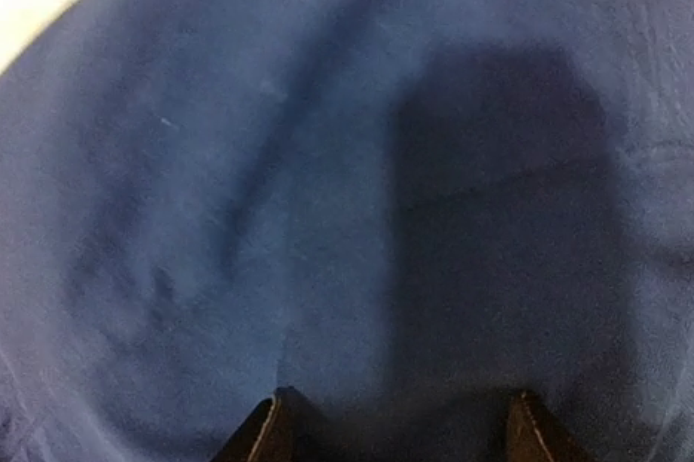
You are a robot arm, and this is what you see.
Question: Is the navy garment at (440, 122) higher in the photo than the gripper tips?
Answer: Yes.

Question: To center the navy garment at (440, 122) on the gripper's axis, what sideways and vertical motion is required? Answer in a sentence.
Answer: The gripper should go 0.8cm to the right and 5.5cm up.

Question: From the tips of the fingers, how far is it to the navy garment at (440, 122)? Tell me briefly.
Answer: 6.0cm in a straight line.

